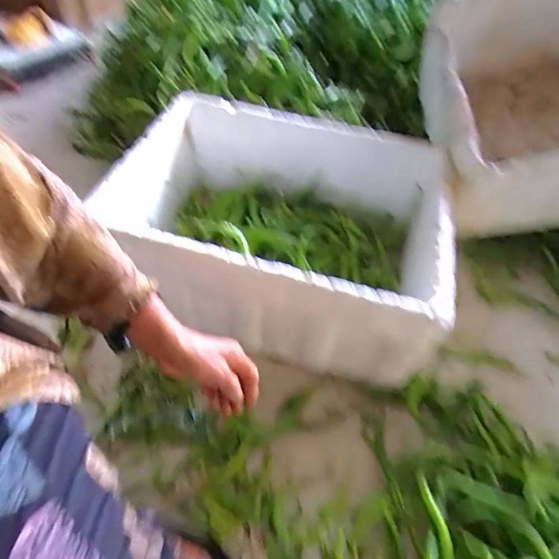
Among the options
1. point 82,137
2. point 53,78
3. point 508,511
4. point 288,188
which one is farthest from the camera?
point 53,78

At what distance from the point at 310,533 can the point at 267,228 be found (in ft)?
1.72

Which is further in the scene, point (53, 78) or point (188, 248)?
point (53, 78)

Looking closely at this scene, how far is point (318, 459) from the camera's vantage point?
62.8 cm

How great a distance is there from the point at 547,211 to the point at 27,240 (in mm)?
808

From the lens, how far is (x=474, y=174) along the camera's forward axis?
0.66 meters

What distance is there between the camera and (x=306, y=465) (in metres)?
0.62

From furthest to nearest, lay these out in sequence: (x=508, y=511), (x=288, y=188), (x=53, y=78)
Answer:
1. (x=53, y=78)
2. (x=288, y=188)
3. (x=508, y=511)

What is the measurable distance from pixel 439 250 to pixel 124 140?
3.154ft

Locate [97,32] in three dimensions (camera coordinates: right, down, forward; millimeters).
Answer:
(-686, -931, 1442)

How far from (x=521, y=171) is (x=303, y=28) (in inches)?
37.62

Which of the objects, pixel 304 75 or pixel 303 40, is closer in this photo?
pixel 304 75

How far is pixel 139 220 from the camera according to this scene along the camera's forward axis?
2.527ft

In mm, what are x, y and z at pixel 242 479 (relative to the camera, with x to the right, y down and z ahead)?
(-58, 316, 603)

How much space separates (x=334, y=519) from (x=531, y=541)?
0.26 metres

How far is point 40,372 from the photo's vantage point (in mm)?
355

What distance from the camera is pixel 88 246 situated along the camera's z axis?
0.40 metres

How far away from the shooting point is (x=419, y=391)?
25.99 inches

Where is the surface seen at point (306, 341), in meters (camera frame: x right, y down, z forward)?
(0.045, 0.104, 0.641)

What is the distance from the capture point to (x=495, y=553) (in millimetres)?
516

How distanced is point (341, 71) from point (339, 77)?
0.102 ft

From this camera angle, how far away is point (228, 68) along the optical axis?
108.3 centimetres

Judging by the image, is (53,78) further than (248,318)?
Yes
